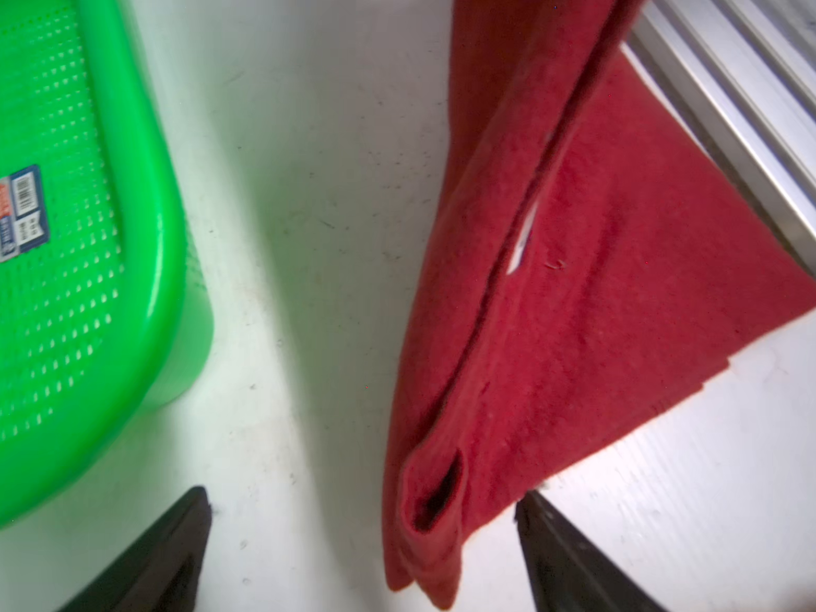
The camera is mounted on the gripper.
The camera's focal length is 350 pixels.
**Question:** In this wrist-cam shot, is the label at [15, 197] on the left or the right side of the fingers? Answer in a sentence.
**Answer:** Aligning the TCP with the label at [15, 197] requires a shift to the left.

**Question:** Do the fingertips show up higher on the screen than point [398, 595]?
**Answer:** Yes.

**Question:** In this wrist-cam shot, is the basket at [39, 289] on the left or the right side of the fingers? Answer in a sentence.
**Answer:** Aligning the TCP with the basket at [39, 289] requires a shift to the left.

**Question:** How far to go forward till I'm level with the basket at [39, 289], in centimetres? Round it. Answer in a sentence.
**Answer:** Projected onto the approach axis, the distance from the fingertips to the basket at [39, 289] comes to 11 cm.

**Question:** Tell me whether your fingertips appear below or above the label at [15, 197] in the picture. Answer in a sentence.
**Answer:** The fingertips appear below the label at [15, 197] in the picture.

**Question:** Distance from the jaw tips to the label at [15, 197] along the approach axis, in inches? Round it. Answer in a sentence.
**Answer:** The forward distance from the fingertips along the tool axis to the label at [15, 197] is 6 in.

